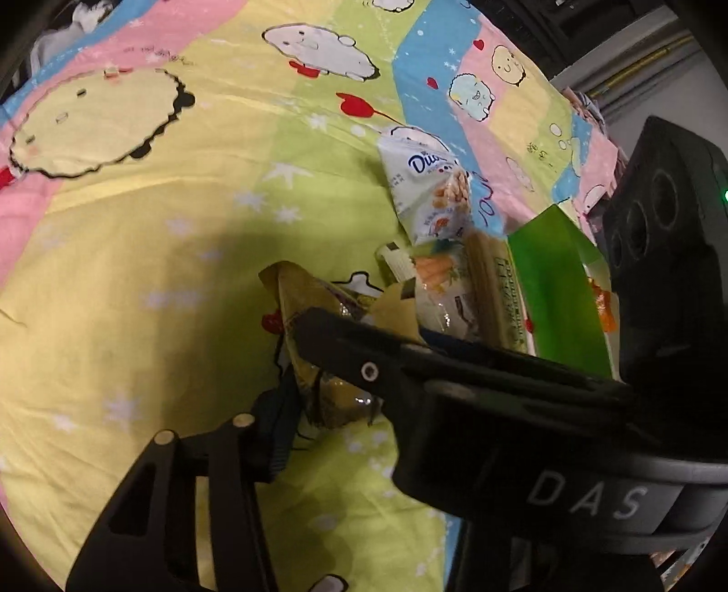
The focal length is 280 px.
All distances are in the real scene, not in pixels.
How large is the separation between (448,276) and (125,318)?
15.6cm

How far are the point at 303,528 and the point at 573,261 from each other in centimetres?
27.6

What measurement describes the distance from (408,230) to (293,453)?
133 mm

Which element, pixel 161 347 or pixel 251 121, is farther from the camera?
pixel 251 121

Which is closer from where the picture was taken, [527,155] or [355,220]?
[355,220]

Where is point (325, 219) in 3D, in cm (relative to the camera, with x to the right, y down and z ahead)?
(-2.2, -4.4, 15.1)

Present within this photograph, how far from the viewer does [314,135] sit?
171 millimetres

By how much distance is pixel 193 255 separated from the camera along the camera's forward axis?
10.6 cm

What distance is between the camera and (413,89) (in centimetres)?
31.3

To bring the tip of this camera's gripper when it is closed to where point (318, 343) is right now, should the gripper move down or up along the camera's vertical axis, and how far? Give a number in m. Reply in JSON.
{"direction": "up", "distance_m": 0.021}

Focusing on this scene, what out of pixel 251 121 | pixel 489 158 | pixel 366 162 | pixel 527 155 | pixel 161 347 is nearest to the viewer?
pixel 161 347

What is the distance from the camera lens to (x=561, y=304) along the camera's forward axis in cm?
21.1

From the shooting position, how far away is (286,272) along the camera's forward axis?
9.7 cm

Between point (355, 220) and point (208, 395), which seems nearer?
point (208, 395)

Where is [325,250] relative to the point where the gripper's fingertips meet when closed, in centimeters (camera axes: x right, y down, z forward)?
(-2.0, -6.0, 1.3)

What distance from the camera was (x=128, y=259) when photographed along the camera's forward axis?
0.087m

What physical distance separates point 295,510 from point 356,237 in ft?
0.468

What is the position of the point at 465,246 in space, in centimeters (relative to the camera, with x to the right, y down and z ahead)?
(6.6, -3.4, 17.2)

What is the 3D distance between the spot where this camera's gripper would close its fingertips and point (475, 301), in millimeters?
78

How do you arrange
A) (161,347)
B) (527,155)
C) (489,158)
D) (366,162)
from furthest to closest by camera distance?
1. (527,155)
2. (489,158)
3. (366,162)
4. (161,347)

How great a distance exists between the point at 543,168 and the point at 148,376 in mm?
722

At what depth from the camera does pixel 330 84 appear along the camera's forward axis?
0.212 meters

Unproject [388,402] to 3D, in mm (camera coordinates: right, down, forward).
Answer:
(6, 25, 64)

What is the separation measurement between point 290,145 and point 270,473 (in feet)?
0.577

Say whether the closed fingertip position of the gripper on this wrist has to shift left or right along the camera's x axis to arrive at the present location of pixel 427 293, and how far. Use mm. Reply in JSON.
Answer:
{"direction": "right", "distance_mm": 30}

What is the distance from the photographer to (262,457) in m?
0.063

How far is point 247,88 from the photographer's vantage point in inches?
6.13
